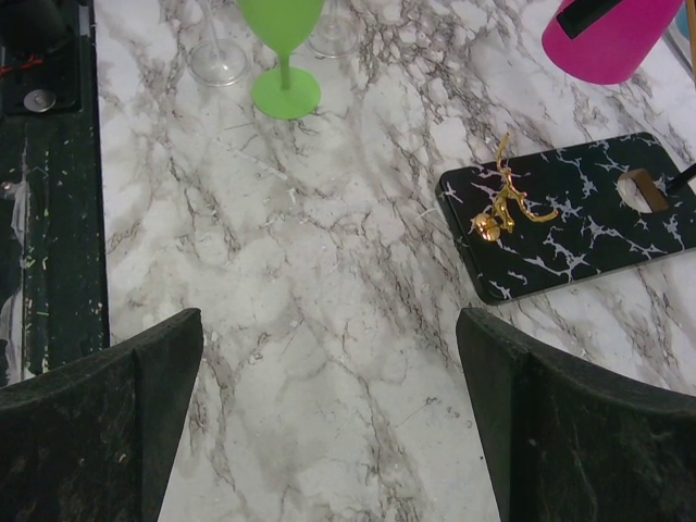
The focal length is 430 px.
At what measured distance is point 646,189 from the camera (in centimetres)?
44.3

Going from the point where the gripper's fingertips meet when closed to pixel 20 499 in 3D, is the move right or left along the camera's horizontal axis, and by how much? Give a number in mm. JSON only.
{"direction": "left", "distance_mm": 45}

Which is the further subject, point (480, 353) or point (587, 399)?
point (480, 353)

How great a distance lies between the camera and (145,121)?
44.1 cm

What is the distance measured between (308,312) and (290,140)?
186 mm

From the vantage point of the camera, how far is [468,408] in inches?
14.00

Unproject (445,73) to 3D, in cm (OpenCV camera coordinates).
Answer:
(11.3, -22.4, 50.3)

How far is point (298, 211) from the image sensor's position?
1.360ft

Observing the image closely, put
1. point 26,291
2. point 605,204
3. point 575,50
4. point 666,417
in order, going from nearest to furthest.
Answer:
point 666,417 → point 575,50 → point 26,291 → point 605,204

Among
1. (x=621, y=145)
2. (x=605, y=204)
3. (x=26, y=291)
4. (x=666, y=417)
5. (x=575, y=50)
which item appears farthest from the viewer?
(x=621, y=145)

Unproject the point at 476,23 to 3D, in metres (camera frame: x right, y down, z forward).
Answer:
(0.162, -0.307, 0.543)

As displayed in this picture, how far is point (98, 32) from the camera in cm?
48.3

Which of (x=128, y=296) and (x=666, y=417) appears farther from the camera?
(x=128, y=296)

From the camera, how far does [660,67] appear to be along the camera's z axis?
1.778ft

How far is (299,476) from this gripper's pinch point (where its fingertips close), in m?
0.23

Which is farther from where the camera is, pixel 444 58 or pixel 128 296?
pixel 444 58

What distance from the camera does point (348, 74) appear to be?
19.26 inches

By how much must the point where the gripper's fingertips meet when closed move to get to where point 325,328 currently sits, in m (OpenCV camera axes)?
(-0.014, 0.039, 0.223)

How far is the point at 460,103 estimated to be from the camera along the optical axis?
48.6 cm

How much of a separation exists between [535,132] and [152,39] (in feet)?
1.47

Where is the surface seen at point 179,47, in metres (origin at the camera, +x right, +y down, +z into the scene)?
(-0.194, -0.247, 0.485)

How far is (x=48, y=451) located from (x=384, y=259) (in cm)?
34.4

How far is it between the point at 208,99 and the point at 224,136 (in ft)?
0.18

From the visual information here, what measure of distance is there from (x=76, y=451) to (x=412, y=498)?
0.30 meters

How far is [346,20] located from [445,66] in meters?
0.14

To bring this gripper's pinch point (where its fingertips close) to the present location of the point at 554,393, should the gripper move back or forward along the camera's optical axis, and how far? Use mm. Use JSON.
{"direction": "back", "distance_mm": 65}

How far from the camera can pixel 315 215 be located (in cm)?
41.4
